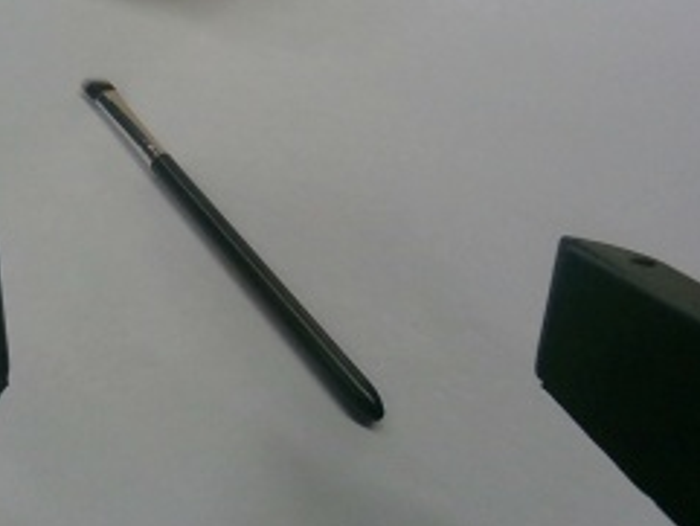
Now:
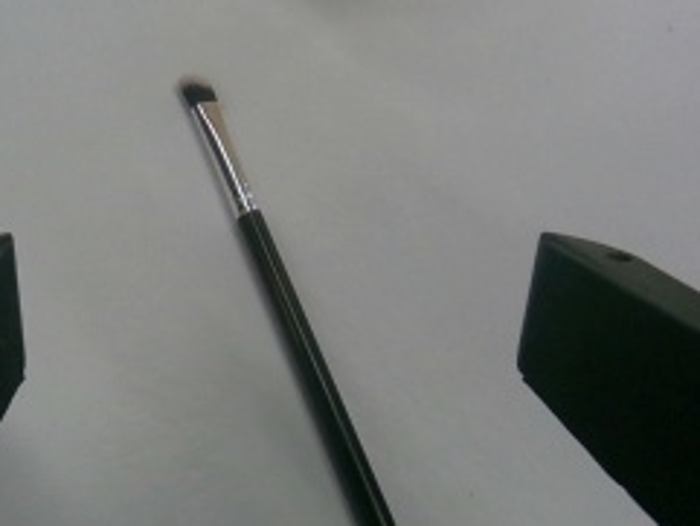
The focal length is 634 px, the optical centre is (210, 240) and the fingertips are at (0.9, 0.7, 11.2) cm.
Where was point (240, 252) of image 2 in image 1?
[162, 194]
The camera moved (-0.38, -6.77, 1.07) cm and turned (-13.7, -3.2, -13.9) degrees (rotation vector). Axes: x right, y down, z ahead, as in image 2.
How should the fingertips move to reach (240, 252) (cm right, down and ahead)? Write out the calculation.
Same point in image 1: (162, 194)
Lens distortion: small
With the camera's turn undone = (162, 194) rotated by (13.7, 3.2, 13.9) degrees = (228, 31)
Shift in y = 31 - 252 = -221 px
Pixels from centre = 31 - 240 = -209 px
Depth = (focal length * move down - pixels from centre * move ahead) / shift = (634 * (-6.77) - (-209) * 1.07) / (-221) = (-4292.18 - (-223.63)) / (-221) = -4068.55 / (-221) = 18.4 cm
Right of the camera = (x - centre x) * depth / focal length = (240 - 210) * 18.4 / 634 = 0.9 cm
Down from the camera = (y - centre y) * depth / focal length = (252 - 240) * 18.4 / 634 = 0.3 cm
Offset = (right, down, depth) - fingertips = (0.9, 0.3, 18.4) - (0.9, 0.7, 11.2) = (0.0, -0.4, 7.2) cm
Between the fingers? no
